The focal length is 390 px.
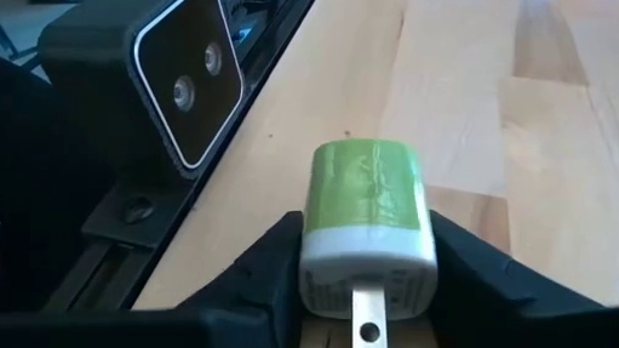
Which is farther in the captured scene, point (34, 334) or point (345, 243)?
point (345, 243)

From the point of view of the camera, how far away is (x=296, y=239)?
0.09m

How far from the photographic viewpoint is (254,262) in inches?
2.98

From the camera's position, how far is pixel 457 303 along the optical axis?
76 millimetres

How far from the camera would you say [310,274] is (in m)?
0.08

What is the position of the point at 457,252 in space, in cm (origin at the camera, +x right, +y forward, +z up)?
(3.0, 7.8, -1.6)

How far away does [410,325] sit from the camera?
96 millimetres

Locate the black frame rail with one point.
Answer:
[164,233]

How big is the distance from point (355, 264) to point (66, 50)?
87 millimetres

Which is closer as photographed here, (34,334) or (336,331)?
(34,334)

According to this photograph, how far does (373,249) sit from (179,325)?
0.05 m

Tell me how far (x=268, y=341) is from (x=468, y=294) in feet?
0.12

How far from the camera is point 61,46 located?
0.323ft

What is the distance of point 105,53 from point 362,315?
8.5cm

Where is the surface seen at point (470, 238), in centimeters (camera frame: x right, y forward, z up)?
(3.5, 8.5, -1.4)

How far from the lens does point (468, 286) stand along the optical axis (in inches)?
2.82

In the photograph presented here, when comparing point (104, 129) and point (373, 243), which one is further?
point (104, 129)

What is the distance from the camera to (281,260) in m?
0.08
